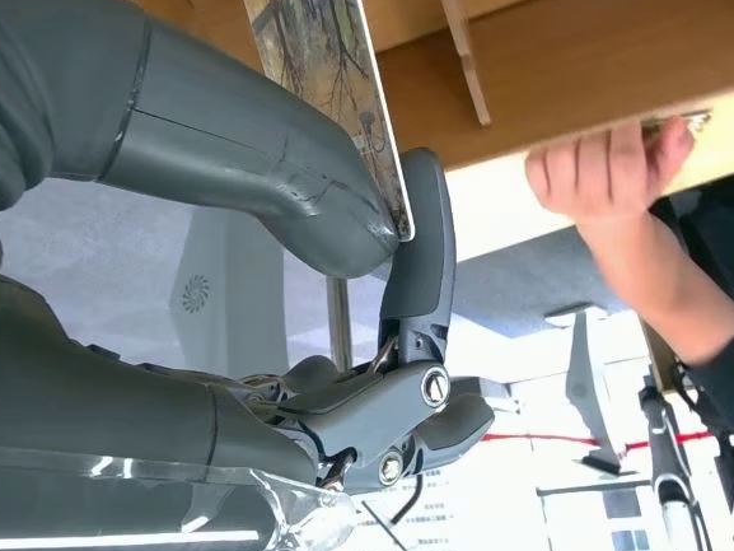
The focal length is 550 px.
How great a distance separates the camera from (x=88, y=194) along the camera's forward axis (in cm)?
186.3

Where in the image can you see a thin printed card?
(328, 64)

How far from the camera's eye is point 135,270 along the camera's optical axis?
7.999ft

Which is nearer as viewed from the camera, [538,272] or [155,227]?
[155,227]

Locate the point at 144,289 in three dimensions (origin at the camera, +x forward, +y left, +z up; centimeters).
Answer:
(264.2, 106.7, -6.8)

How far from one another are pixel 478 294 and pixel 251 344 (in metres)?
2.08

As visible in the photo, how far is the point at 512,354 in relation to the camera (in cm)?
438.1

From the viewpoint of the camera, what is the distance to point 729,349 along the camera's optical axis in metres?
0.61

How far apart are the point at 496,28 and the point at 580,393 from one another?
3.45 m

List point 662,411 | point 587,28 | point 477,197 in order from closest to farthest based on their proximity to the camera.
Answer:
point 587,28, point 477,197, point 662,411

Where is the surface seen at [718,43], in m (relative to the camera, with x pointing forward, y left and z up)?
(0.191, -0.124, 0.082)

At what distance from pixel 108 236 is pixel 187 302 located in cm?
100.3

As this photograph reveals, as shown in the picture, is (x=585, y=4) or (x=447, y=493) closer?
(x=585, y=4)

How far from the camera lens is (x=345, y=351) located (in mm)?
1628

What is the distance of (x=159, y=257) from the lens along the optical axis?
7.731ft

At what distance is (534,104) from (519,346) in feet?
13.83

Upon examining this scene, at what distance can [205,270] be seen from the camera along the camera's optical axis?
1341 millimetres

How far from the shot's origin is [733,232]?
67.6 cm
